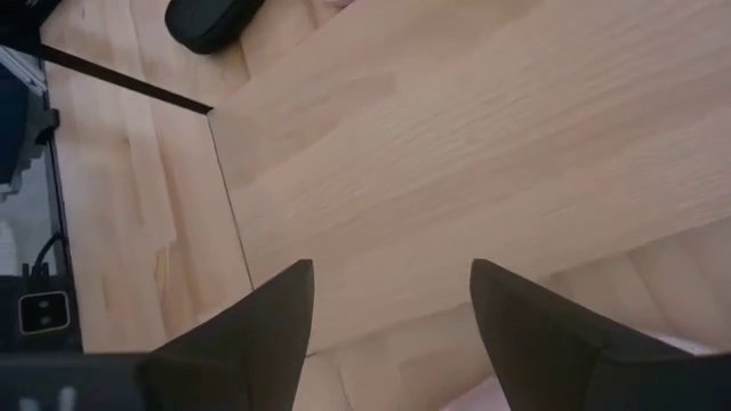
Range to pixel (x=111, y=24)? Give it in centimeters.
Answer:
Its depth is about 45.5 cm.
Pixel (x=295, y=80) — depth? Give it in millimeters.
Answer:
The camera is 254 mm from pixel (x=295, y=80).
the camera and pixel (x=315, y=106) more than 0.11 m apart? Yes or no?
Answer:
Yes.
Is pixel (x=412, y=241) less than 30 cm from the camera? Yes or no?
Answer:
Yes.
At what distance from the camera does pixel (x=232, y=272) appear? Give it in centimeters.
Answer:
Somewhere near 32.7 cm.
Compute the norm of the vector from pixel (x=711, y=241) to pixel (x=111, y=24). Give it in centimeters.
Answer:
60.9 cm
